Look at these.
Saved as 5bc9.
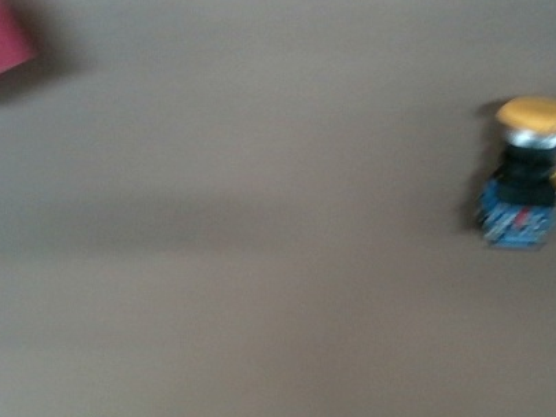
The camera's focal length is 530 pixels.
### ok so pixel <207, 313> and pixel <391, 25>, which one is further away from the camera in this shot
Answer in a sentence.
Comparing pixel <207, 313> with pixel <391, 25>, the object at greater depth is pixel <207, 313>.

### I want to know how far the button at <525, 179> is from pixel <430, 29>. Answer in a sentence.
The 3D distance between the button at <525, 179> and pixel <430, 29> comes to 9.3 centimetres.

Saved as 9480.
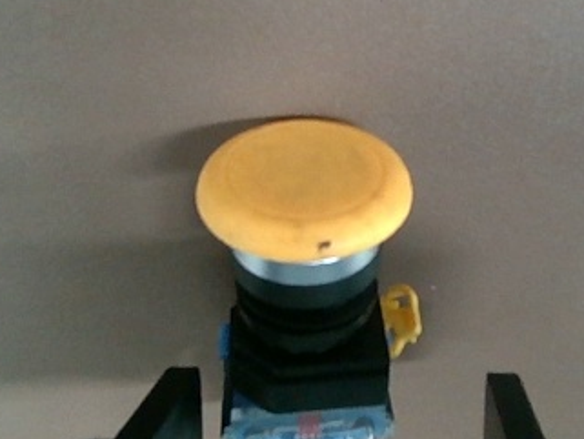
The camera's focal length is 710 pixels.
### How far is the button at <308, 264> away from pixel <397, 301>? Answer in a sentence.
A string stretched from the button at <308, 264> to pixel <397, 301> would measure 5.1 centimetres.

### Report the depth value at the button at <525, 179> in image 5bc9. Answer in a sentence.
The z-distance from the camera to the button at <525, 179> in image 5bc9 is 27.5 centimetres.

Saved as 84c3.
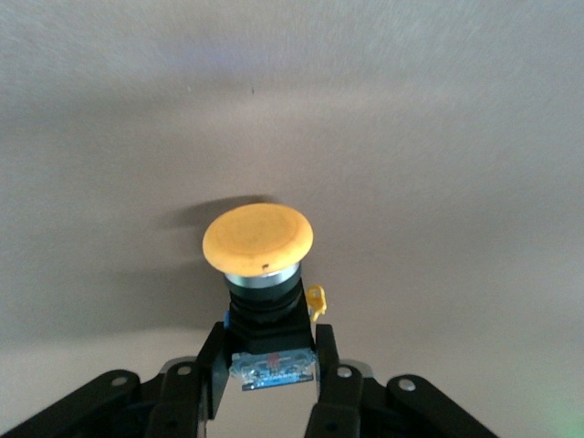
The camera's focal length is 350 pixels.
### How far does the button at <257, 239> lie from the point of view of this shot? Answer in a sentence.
From where the picture was taken, the button at <257, 239> is about 12.1 centimetres away.

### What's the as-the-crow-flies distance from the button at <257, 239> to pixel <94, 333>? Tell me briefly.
Straight-line distance, the button at <257, 239> to pixel <94, 333>: 10.8 centimetres.

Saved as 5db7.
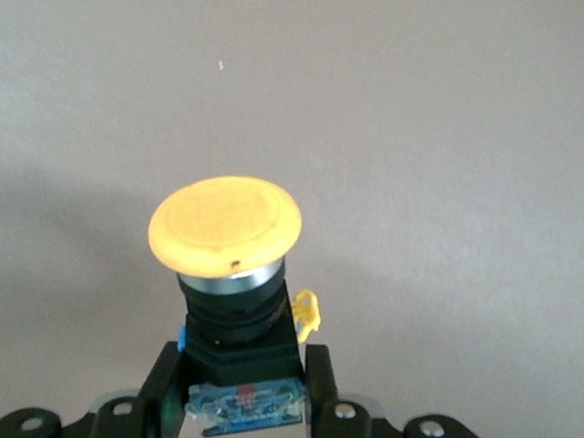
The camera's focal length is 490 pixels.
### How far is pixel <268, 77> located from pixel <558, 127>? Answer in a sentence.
The distance separating pixel <268, 77> and pixel <558, 127> is roughly 17.9 centimetres.

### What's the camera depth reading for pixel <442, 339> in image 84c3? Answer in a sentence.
From where the picture was taken, pixel <442, 339> in image 84c3 is about 21.0 centimetres away.

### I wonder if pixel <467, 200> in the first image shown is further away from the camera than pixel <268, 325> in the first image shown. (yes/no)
no

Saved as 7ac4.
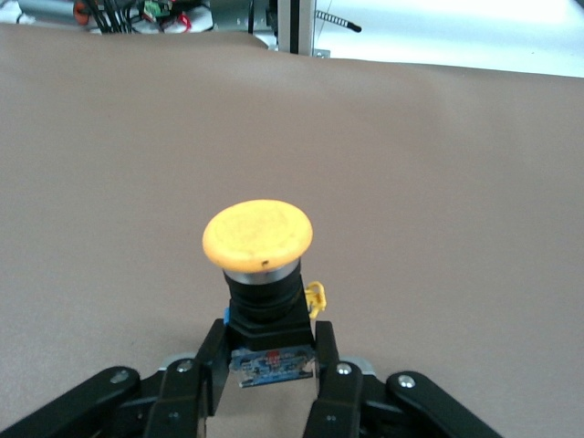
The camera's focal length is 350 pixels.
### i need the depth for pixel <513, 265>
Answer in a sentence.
The distance from the camera to pixel <513, 265> is 25.0 centimetres.

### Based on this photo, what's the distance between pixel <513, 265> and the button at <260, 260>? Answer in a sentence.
A straight line from pixel <513, 265> to the button at <260, 260> would be 21.6 centimetres long.

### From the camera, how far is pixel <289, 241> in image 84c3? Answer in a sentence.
The camera is separated from pixel <289, 241> in image 84c3 by 11.9 centimetres.

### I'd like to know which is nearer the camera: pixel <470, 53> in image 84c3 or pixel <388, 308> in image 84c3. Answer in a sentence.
From the camera's viewpoint, the closer of pixel <470, 53> in image 84c3 and pixel <388, 308> in image 84c3 is pixel <470, 53> in image 84c3.

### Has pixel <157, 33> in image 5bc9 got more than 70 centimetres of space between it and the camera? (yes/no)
no

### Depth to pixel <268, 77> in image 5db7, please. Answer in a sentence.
From the lens, pixel <268, 77> in image 5db7 is about 27.5 centimetres away.

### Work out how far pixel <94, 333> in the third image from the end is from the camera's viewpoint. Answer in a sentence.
Measured from the camera, pixel <94, 333> in the third image from the end is 16.9 centimetres away.

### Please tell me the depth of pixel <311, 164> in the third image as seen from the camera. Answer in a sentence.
The camera is separated from pixel <311, 164> in the third image by 14.2 centimetres.

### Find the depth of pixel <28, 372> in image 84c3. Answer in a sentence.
The range from the camera to pixel <28, 372> in image 84c3 is 17.4 centimetres.

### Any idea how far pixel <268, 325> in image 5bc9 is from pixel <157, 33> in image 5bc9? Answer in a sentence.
The distance from pixel <268, 325> in image 5bc9 to pixel <157, 33> in image 5bc9 is 19.7 centimetres.

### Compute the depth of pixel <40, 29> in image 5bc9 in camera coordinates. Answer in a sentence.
Pixel <40, 29> in image 5bc9 appears at a camera distance of 30.0 centimetres.

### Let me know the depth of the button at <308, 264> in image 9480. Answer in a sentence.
The button at <308, 264> in image 9480 has a depth from the camera of 12.1 centimetres.

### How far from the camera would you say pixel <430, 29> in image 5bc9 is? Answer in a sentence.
Pixel <430, 29> in image 5bc9 lies at roughly 27.8 centimetres from the camera.

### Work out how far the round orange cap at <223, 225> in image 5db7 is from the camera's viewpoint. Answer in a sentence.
The camera's distance to the round orange cap at <223, 225> in image 5db7 comes out to 12.1 centimetres.

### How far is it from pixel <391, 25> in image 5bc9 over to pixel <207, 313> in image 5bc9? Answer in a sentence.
The distance separating pixel <391, 25> in image 5bc9 and pixel <207, 313> in image 5bc9 is roughly 21.7 centimetres.

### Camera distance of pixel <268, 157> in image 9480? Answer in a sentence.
Pixel <268, 157> in image 9480 has a depth from the camera of 12.7 centimetres.

